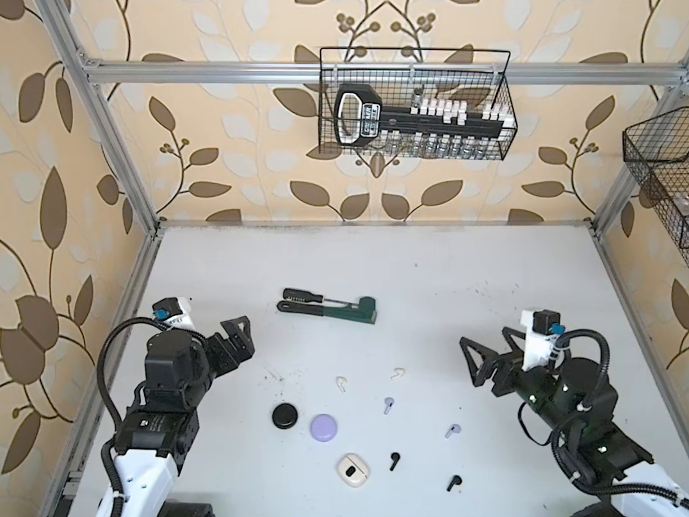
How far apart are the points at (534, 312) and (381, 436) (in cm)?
37.9
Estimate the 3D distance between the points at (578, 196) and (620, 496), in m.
0.83
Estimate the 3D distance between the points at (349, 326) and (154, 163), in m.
0.61
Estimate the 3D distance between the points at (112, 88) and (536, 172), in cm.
96.6
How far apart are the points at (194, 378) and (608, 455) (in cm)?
54.3
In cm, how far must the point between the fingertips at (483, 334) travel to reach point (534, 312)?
12.3
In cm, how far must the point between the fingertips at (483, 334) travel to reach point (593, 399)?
23.4
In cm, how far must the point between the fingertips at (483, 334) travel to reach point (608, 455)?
25.6
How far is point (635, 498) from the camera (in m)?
0.55
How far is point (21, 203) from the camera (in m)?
0.80
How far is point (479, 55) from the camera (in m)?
0.92
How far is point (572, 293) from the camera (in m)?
1.09
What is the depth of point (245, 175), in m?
1.15
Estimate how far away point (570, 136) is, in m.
1.06
